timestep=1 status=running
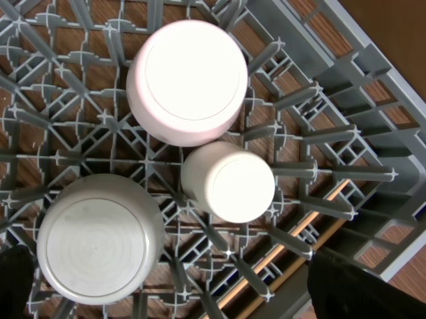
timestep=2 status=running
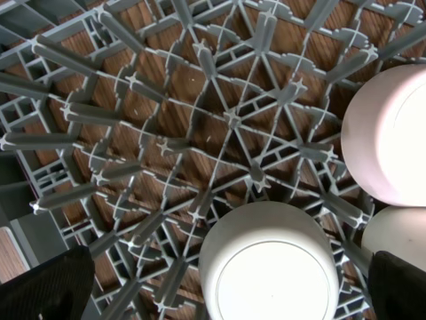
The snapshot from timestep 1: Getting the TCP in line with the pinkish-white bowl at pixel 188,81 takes 1.4cm to the right and 2.4cm up.
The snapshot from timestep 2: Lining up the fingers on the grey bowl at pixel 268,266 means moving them 2.6cm to the right and 8.4cm down.
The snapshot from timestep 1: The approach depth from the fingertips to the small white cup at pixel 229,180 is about 12.3cm.
